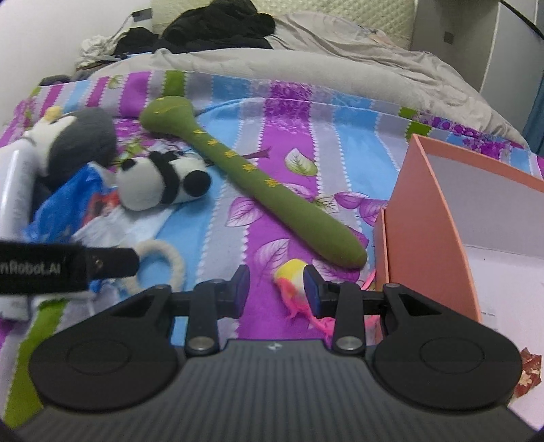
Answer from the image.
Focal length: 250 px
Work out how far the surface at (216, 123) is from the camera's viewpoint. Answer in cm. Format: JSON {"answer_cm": 39.3}
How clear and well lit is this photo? It is evenly lit and mostly sharp, though the left side looks blurry.
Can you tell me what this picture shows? A black two-fingered gripper hovers over a bed with a colourful striped and leafy cover, where a green bolster-like roll, a small yellow-and-pink toy, other soft items and an open box are lying.
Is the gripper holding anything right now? No, nothing
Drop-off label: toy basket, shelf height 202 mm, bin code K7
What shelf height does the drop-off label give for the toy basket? The label gives a shelf height of 202 mm.
